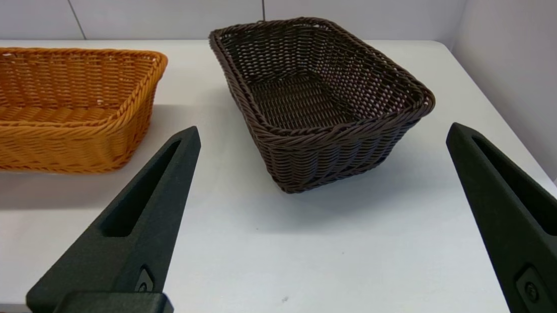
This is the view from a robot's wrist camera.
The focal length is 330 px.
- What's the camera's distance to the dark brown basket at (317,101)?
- 48.0 cm
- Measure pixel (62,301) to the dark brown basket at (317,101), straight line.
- 44.3 cm
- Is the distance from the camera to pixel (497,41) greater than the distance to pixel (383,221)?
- yes
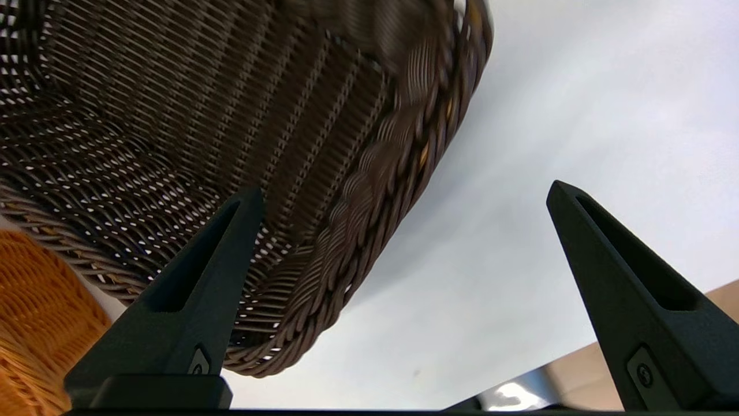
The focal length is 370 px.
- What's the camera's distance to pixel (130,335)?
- 7.1 cm
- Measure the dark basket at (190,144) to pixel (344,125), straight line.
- 11.9 cm
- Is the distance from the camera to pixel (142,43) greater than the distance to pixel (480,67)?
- yes
